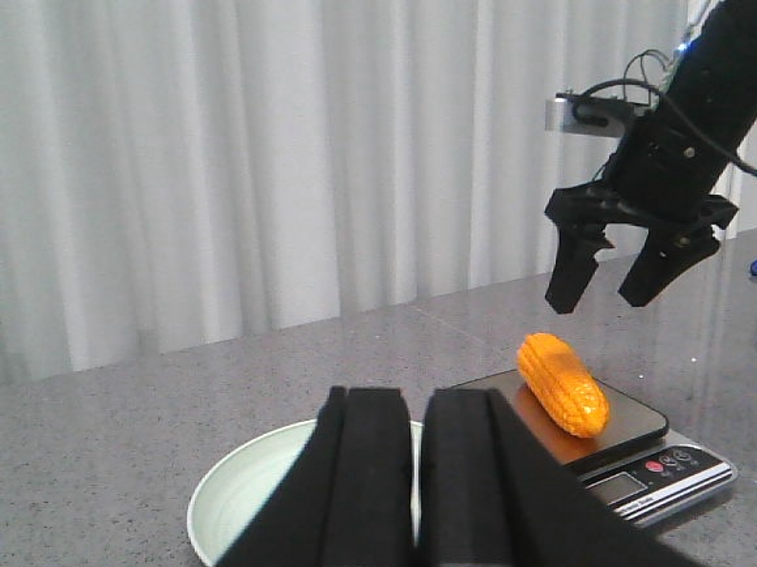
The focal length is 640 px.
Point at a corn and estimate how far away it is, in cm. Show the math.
Pixel: (556, 375)
Opposite edges: (540, 400), (586, 369)
Span in the image = sqrt((586 - 540)**2 + (400 - 369)**2) = 55 px
Real span ~ 4.3 cm
Distance = focal length * real span / span in the image = 640 * 4.3 / 55 = 50.0 cm
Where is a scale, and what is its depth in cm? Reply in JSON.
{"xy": [641, 467], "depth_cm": 46.3}
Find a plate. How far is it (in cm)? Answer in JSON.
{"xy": [230, 493], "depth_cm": 46.1}
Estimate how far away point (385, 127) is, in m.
0.851
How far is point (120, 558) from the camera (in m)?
0.417
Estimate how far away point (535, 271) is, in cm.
105.7
